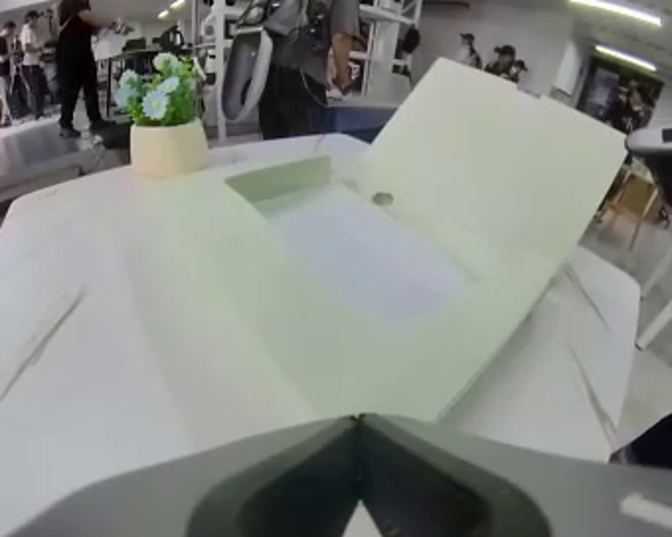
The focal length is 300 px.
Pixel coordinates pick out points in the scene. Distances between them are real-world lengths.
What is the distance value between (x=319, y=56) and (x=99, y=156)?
2048 millimetres

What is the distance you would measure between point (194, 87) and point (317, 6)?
1.204m

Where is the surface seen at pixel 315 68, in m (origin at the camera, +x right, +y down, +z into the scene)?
(-0.108, -0.981, 1.296)

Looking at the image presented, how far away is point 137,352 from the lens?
0.185 meters

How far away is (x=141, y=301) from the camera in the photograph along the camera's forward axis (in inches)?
8.77

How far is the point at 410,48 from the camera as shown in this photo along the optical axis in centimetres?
267.9

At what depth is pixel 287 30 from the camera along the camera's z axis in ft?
3.683

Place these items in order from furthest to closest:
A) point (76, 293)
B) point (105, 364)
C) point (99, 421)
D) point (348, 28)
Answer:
point (348, 28), point (76, 293), point (105, 364), point (99, 421)

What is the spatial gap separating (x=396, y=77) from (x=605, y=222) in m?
2.978

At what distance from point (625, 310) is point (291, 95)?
153.7 cm

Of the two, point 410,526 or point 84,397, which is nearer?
point 410,526

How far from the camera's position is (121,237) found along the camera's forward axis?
0.289 metres

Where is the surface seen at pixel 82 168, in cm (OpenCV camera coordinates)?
(-208.6, -82.3, 196.7)

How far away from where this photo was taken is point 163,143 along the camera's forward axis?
389 millimetres

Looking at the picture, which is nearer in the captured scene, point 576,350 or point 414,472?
point 414,472

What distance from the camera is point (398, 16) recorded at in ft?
7.782

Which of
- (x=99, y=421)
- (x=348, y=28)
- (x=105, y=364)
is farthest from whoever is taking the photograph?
(x=348, y=28)

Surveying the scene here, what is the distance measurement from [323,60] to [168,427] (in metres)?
1.597

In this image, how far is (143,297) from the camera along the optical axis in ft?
0.744

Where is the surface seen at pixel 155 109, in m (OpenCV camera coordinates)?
(-0.239, -0.209, 0.333)

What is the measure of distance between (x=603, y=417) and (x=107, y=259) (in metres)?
0.465

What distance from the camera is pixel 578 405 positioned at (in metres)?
0.178

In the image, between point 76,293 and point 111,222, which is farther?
point 111,222
